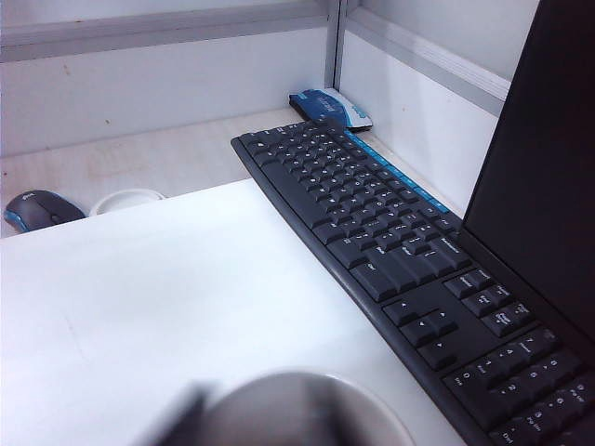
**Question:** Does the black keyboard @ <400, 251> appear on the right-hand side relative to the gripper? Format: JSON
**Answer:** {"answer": true}

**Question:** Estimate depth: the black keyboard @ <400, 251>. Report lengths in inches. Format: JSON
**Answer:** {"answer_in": 14.0}

